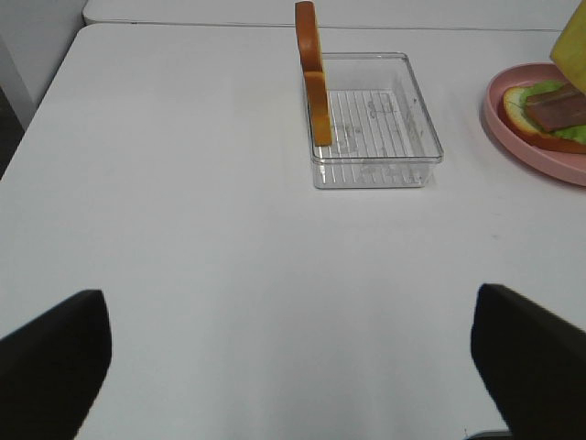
(1) Need depth of the spot at (39, 183) from the camera. Roughly is fine.
Solution: about 473 millimetres
(2) Measure the straight-line distance from the spot at (228, 163) to the spot at (18, 57). Roughly is fine.
Solution: about 275 millimetres
(3) Which is farther from the spot the photo was taken from, the spot at (330, 248) or the spot at (228, 163)?
Solution: the spot at (228, 163)
(4) how much further is the spot at (362, 66) than the spot at (110, 352) from the cam
Roughly is fine.
Solution: about 454 millimetres
(5) How far is the spot at (18, 57) from where the picture was taken? Roughly is fine.
Solution: about 526 millimetres
(6) How far does the spot at (47, 80) lie from the point of view of this shot? Roughly is fine.
Solution: about 589 millimetres
